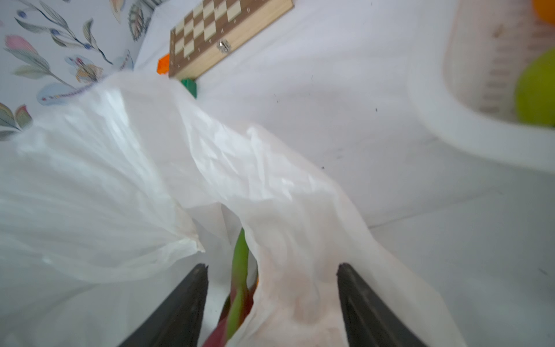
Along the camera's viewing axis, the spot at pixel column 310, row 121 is 227 mm out.
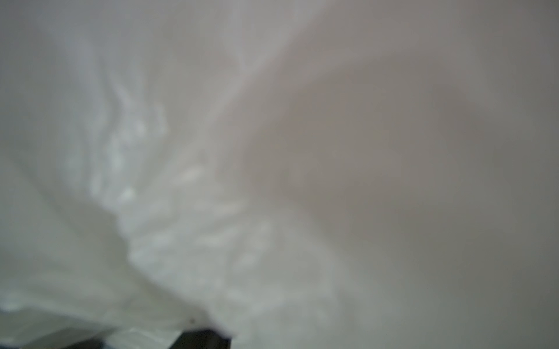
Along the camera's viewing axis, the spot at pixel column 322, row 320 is 80 mm out.
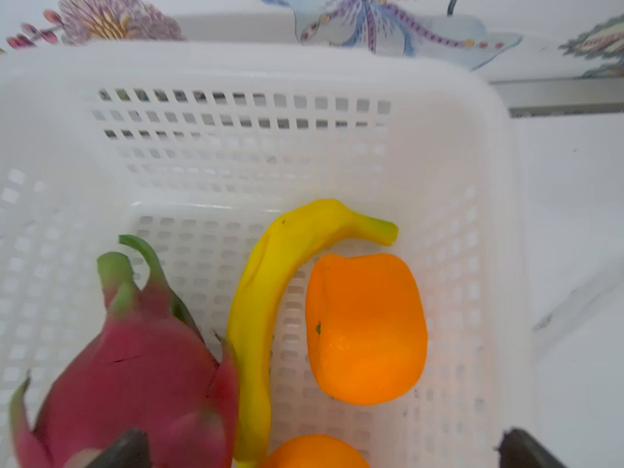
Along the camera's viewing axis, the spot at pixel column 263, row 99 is 197 mm out.
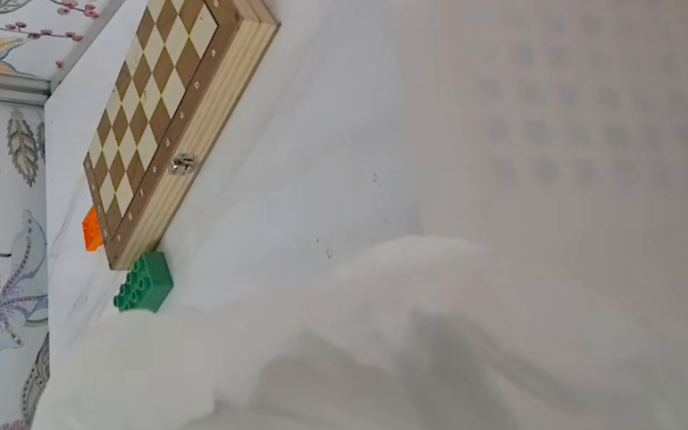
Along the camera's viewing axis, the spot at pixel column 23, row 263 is 725 mm out.
